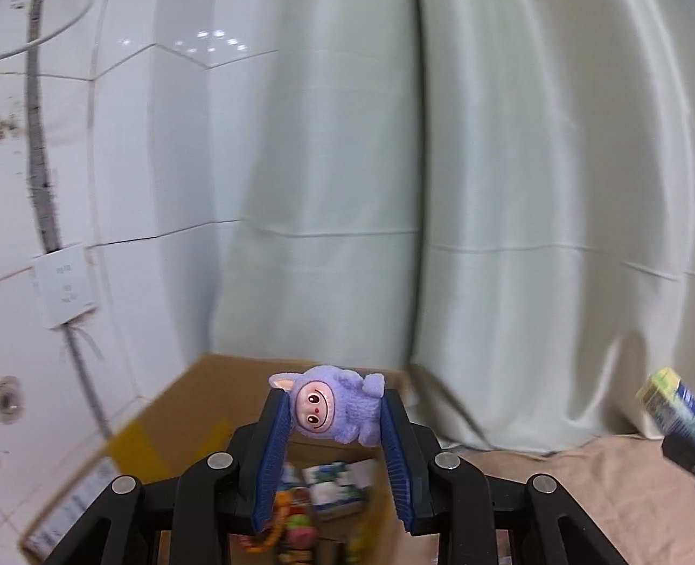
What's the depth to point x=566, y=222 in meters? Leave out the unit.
0.322
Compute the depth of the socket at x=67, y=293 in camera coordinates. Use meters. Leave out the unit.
0.329
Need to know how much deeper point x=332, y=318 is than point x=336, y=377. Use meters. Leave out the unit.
0.263
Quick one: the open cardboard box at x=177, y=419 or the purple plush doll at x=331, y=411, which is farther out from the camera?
open cardboard box
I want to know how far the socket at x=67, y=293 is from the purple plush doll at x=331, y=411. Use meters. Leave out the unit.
0.435
